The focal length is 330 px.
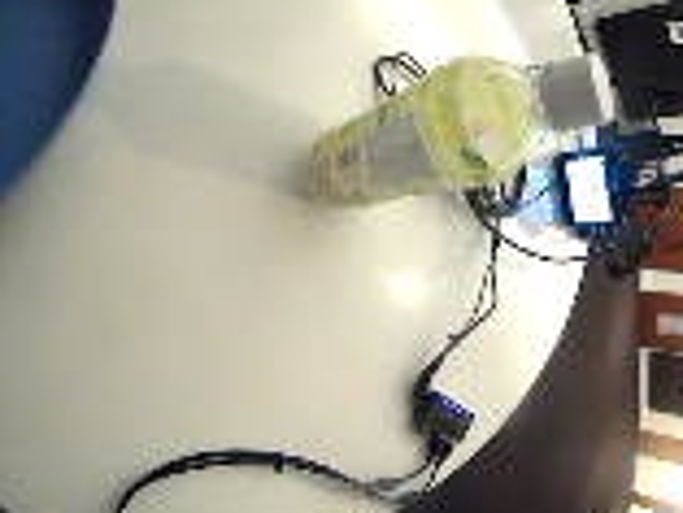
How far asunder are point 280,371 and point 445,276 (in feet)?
0.63

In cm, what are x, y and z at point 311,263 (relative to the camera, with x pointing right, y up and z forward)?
(-2.4, -0.5, 26.0)

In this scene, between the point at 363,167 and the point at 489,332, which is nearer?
the point at 363,167

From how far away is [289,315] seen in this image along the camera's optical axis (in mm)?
251

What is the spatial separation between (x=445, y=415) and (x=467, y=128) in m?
0.29

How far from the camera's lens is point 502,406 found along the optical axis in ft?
1.24

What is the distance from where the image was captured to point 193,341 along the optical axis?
0.22 meters

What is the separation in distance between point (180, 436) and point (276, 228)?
16.5 cm

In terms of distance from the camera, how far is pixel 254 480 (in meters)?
0.23

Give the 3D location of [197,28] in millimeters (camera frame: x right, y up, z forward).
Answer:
(-118, 173, 218)

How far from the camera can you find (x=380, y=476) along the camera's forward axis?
284 mm

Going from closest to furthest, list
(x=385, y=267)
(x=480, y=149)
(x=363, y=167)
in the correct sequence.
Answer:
(x=480, y=149)
(x=363, y=167)
(x=385, y=267)

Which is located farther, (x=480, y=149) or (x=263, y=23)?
(x=263, y=23)

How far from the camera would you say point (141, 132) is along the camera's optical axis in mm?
203

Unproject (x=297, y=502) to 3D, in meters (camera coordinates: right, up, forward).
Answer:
(-0.048, -0.208, 0.242)

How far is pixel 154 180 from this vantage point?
208mm

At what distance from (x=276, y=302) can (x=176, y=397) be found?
98mm

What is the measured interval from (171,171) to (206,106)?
53mm

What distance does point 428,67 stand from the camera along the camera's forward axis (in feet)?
1.07

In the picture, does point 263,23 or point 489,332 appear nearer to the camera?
point 263,23

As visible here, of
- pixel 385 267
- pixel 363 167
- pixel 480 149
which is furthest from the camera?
pixel 385 267

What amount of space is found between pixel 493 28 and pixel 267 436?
22.56 inches

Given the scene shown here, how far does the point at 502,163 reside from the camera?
0.13 metres
